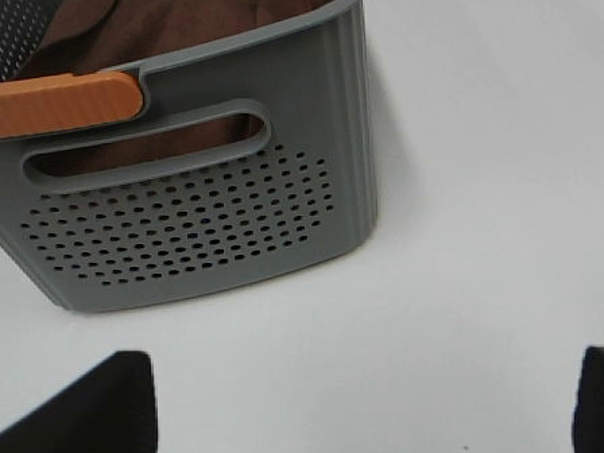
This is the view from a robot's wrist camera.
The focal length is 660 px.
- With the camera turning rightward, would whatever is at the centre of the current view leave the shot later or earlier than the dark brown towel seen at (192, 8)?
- Later
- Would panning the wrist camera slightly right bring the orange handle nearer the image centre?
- No
